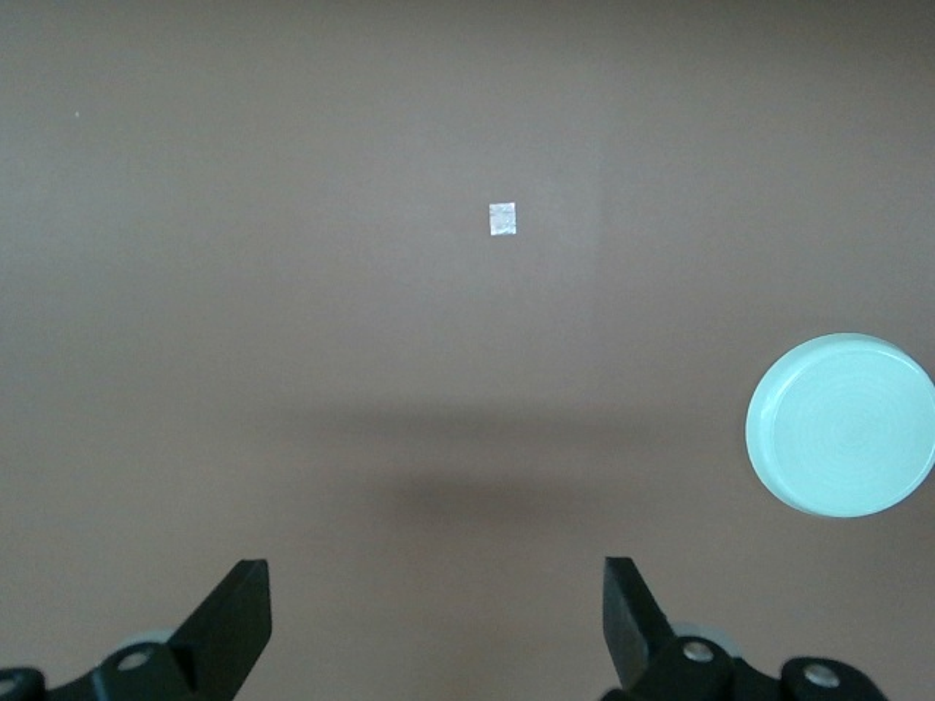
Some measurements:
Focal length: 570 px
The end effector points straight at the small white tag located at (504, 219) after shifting 1.6 in to the right and 6.2 in up.
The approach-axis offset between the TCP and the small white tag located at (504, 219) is 15.0 in.
